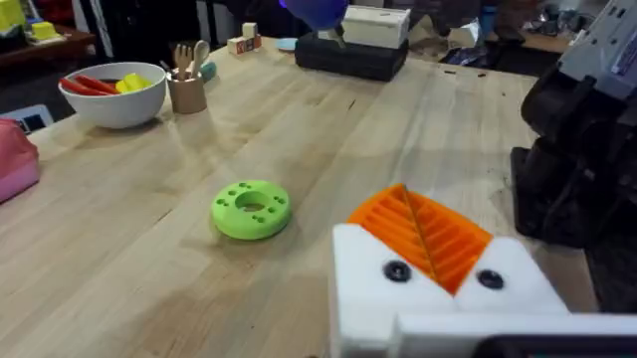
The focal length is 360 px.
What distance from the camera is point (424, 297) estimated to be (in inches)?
4.12

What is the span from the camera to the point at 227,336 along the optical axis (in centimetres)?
30.2

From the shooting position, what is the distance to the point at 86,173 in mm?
484

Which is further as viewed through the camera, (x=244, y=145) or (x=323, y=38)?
(x=323, y=38)

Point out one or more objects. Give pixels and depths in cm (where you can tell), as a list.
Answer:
- black box (350, 55): 77.9 cm
- utensil cup (186, 89): 61.2 cm
- white bowl (112, 94)

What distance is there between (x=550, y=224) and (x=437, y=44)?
124.4 cm

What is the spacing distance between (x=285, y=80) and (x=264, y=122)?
205 millimetres

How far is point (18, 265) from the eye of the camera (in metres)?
0.357

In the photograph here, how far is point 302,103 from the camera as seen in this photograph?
26.84 inches

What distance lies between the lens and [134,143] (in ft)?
1.806

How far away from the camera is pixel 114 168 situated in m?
0.495

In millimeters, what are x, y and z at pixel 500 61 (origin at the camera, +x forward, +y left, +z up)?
(1606, -817, 539)

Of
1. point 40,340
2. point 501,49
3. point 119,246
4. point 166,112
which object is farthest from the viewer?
point 501,49

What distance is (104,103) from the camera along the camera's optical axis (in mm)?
520

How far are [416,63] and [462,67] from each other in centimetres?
10.9

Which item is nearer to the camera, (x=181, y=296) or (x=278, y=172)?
(x=181, y=296)

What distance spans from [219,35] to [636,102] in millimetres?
2784

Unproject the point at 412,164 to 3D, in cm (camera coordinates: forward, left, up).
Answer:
(52.2, -14.0, 2.6)
